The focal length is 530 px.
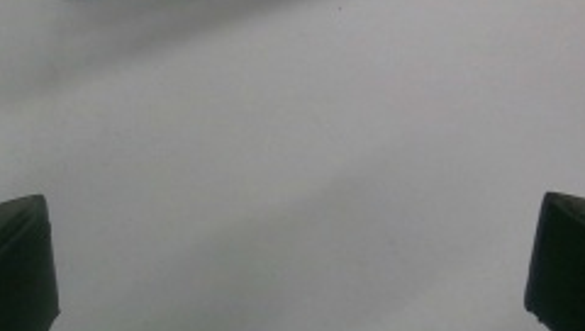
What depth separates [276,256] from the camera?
158 millimetres

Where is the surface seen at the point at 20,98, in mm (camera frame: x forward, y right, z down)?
(170, -91, -23)

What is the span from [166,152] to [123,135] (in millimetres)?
16

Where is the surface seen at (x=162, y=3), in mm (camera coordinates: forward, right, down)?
(198, -49, -61)

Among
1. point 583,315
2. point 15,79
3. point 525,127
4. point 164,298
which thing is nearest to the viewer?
point 583,315

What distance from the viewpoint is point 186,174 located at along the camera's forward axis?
0.545 feet

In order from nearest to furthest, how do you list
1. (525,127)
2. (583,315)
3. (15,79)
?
(583,315), (15,79), (525,127)

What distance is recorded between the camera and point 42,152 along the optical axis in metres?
0.162

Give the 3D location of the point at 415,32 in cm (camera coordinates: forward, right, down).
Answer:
(20.9, 4.6, -5.1)

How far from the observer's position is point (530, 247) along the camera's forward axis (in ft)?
0.569

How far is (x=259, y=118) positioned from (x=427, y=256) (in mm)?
70

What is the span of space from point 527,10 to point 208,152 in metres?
0.144

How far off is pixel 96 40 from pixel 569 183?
6.73 inches

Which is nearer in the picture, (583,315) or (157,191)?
(583,315)

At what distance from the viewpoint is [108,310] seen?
143 mm

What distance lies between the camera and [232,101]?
182mm

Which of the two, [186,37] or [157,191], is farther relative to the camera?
[186,37]

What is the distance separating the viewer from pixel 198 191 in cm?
16.4

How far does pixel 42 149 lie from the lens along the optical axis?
163 millimetres

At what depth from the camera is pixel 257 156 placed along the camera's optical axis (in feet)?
0.568

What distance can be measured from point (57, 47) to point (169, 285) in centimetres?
9.6

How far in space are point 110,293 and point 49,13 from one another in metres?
0.109

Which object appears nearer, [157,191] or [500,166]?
[157,191]
